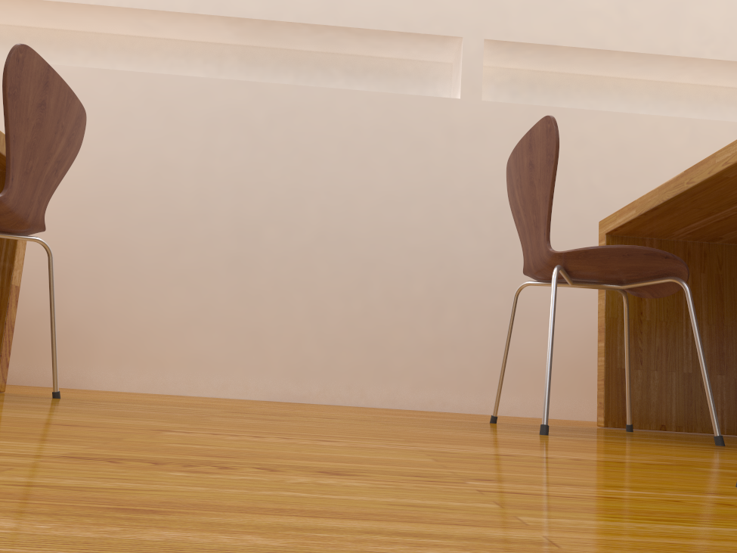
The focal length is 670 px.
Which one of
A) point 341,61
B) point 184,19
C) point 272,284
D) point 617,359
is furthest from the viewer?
point 341,61

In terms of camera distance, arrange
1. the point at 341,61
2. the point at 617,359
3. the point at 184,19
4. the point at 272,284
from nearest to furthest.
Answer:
the point at 617,359 < the point at 272,284 < the point at 184,19 < the point at 341,61

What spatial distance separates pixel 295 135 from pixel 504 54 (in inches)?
37.4

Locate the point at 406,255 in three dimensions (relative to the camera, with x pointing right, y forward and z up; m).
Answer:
(0.14, 2.52, 0.08)

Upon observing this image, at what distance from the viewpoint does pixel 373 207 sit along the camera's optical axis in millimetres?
2542

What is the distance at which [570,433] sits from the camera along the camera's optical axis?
1444mm

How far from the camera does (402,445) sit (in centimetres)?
85

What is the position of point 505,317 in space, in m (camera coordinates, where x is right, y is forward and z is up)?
(0.51, 2.51, -0.15)

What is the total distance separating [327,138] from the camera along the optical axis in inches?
101

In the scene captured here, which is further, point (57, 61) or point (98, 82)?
point (57, 61)

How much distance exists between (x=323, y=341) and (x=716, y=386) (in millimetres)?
1276

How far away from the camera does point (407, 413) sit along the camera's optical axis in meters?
2.06

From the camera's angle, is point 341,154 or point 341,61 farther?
point 341,61

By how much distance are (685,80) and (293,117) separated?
1.71 m

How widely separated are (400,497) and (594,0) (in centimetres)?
277

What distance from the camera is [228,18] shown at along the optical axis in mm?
2644

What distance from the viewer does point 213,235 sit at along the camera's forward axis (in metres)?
2.49

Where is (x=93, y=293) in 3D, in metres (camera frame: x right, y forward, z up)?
(-1.00, 2.42, -0.06)

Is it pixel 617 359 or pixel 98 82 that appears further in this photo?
pixel 98 82

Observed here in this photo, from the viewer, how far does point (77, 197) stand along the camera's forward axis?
2478mm

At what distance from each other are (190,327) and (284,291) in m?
0.36

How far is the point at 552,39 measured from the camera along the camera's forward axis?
2.70 m

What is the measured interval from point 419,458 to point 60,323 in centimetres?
205
